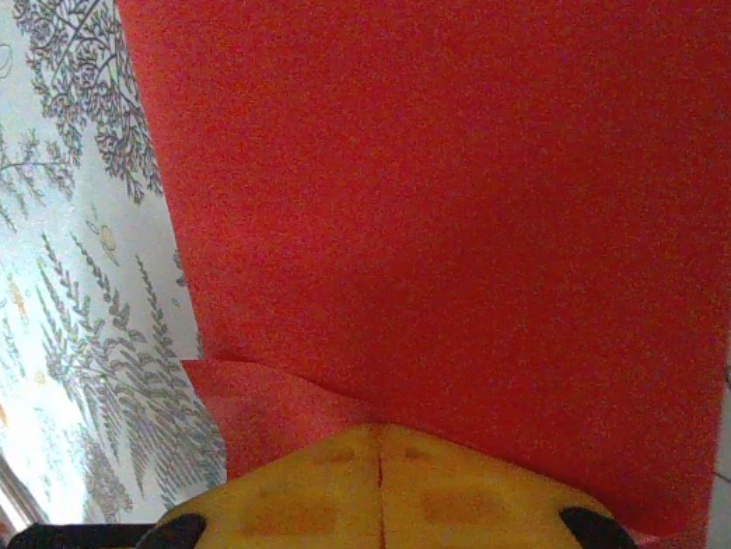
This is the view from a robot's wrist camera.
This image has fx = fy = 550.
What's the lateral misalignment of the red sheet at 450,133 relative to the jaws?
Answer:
right by 0.3 inches
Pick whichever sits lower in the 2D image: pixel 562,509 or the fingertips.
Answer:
pixel 562,509
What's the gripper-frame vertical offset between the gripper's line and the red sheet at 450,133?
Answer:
up by 2.2 inches
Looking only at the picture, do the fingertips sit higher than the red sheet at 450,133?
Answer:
no
